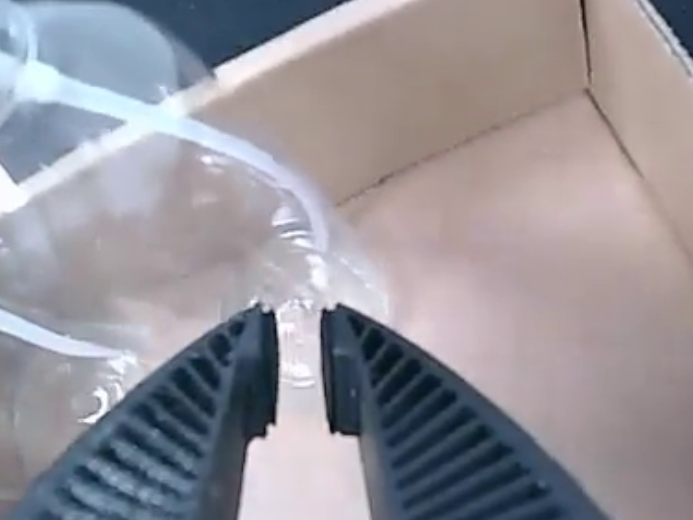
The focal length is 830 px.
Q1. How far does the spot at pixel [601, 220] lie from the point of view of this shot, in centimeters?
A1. about 16 centimeters

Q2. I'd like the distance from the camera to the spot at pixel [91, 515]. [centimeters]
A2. about 9 centimeters

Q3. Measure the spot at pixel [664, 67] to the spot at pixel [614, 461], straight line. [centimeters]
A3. about 7 centimeters

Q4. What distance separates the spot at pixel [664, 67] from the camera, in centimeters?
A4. about 12 centimeters

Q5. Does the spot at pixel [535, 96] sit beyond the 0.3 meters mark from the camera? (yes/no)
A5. no

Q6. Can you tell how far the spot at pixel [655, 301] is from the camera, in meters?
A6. about 0.15 meters

